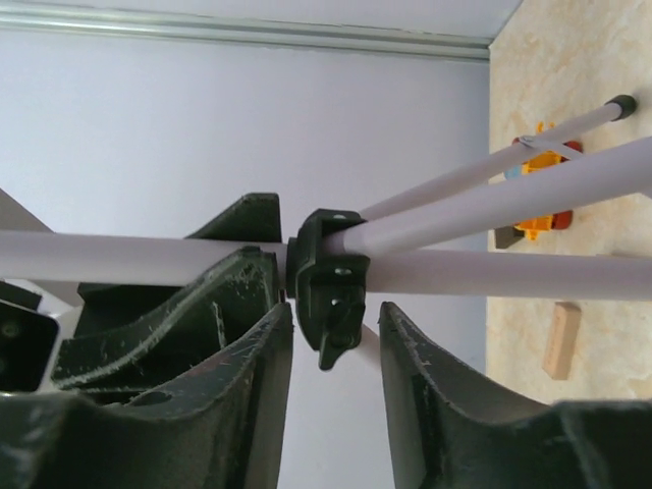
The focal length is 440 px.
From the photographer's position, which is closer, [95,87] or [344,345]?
[344,345]

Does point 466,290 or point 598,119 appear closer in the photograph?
point 466,290

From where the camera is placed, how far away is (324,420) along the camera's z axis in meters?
0.686

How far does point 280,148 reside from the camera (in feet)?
2.371

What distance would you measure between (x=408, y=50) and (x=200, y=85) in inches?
13.65

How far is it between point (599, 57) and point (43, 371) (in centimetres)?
49.5

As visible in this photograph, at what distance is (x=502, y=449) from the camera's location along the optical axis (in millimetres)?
39

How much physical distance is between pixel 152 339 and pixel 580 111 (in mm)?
442

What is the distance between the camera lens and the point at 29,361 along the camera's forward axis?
22.0 centimetres

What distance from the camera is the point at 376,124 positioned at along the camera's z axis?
28.68 inches

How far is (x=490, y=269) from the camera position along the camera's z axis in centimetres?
17.4

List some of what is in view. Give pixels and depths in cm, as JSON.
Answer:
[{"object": "black collar", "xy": [329, 276], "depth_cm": 15.1}]

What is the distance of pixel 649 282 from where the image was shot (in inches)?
6.80

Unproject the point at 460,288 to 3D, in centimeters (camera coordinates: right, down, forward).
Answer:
(5.4, 1.8, 17.4)

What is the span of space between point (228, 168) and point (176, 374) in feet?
1.821

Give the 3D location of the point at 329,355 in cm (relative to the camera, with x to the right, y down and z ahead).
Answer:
(0.1, 3.9, 15.7)

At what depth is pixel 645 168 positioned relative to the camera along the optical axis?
0.360ft

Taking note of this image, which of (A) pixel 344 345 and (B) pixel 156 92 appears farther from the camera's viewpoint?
(B) pixel 156 92
